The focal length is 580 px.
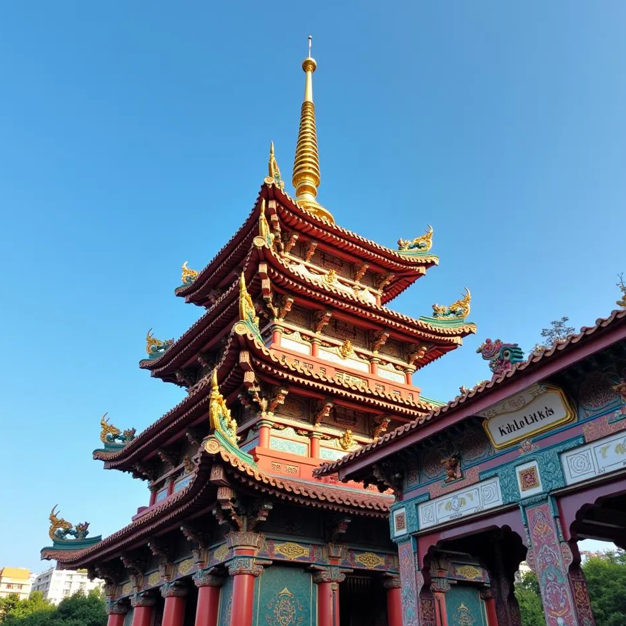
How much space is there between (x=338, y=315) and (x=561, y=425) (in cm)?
1108

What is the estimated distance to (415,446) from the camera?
1106cm

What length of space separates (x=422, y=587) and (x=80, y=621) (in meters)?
35.0

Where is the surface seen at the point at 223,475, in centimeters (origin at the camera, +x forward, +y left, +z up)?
(1205, 186, -337)

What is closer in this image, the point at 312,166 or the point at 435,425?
the point at 435,425

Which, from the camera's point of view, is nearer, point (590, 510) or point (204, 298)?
point (590, 510)

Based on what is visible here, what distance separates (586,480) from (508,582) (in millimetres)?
5983

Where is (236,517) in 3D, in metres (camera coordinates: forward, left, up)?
(13.18, 1.73, -4.65)

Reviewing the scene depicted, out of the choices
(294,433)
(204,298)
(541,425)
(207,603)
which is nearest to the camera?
(541,425)

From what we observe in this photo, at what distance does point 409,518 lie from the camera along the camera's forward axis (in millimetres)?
11314

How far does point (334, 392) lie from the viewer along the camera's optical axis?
1638 cm

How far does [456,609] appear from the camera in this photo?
1508 centimetres

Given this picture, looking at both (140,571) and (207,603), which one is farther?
(140,571)

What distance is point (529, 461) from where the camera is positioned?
30.1ft

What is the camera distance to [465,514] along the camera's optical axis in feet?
33.1

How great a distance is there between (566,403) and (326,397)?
28.6 ft

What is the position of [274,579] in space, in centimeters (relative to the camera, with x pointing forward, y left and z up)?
(1362, 91, -626)

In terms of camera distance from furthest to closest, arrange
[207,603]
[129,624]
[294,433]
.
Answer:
[129,624], [294,433], [207,603]

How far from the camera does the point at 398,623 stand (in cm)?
1443

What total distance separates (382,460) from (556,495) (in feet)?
12.2

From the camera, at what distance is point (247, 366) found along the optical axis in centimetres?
1486

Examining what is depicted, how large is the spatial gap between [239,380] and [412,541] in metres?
6.58

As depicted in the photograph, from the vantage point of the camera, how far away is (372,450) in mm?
11542
